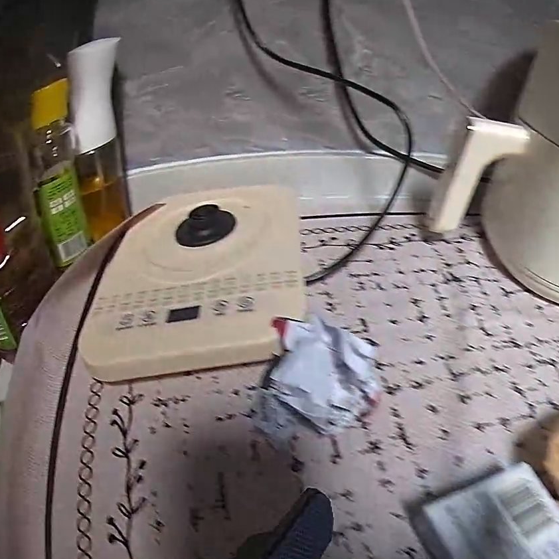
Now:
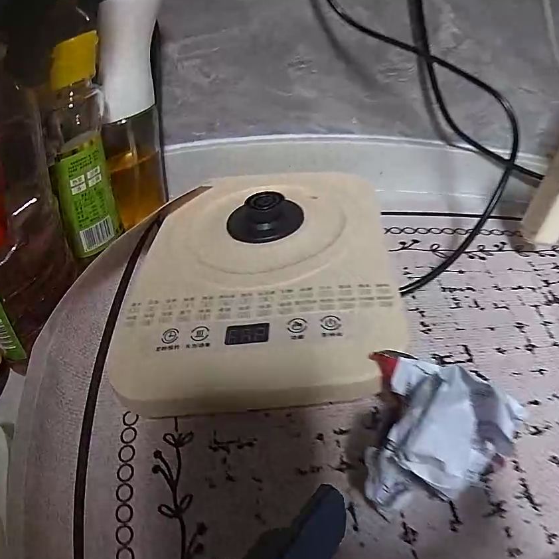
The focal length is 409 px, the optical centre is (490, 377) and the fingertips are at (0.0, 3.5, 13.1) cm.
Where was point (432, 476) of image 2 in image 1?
[303, 407]
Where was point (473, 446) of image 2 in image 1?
[339, 385]
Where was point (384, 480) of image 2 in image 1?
[276, 419]
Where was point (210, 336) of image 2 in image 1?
[156, 317]
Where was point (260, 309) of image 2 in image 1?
[195, 296]
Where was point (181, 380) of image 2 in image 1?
[133, 350]
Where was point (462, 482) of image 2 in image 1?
[334, 417]
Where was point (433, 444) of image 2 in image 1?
[299, 378]
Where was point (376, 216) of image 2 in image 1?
[295, 218]
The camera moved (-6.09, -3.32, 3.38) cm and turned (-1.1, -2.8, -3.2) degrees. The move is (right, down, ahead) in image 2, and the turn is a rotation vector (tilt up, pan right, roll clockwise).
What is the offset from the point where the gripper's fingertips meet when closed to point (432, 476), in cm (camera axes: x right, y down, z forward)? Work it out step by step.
Match in image 1: (303, 407)
Lens distortion: too large to triangulate
Depth ≈ 15.6 cm
Right of the camera ≈ -2.3 cm
Down from the camera ≈ 3.9 cm
Offset = (right, down, depth) - fingertips = (-2.3, 3.9, 15.6) - (0.0, 3.5, 13.1) = (-2.3, 0.4, 2.5) cm
Between the fingers? no
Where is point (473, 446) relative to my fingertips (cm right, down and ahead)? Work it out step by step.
Match in image 1: (339, 385)
Lens distortion: too large to triangulate
Depth ≈ 15.7 cm
Right of the camera = (x - centre x) × depth / focal length = (473 - 490) × 15.7 / 409 = -0.7 cm
Down from the camera = (y - centre y) × depth / focal length = (446 - 377) × 15.7 / 409 = 2.6 cm
Offset = (right, down, depth) - fingertips = (-0.7, 2.6, 15.7) - (0.0, 3.5, 13.1) = (-0.7, -0.9, 2.6) cm
Between the fingers? no
